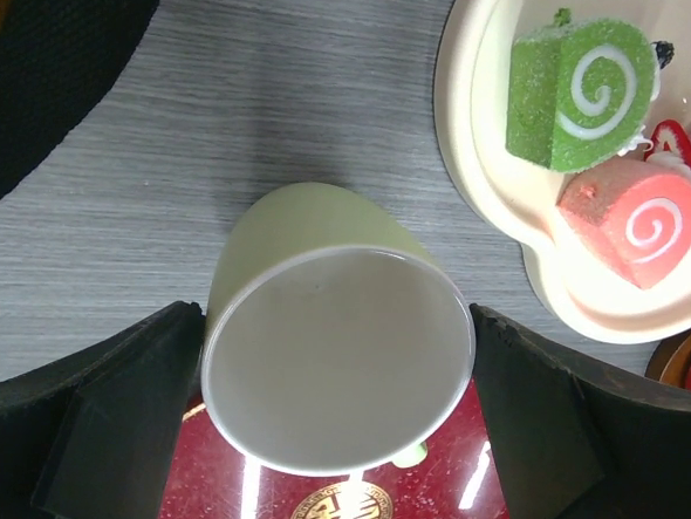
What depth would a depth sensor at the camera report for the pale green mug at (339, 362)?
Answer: 162 millimeters
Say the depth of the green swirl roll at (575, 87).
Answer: 179 millimeters
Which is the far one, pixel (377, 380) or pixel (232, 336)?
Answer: pixel (377, 380)
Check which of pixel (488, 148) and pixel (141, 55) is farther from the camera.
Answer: pixel (488, 148)
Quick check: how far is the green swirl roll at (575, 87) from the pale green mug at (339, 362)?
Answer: 140 millimeters
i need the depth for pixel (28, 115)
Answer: 103 millimeters
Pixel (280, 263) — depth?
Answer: 115 millimeters
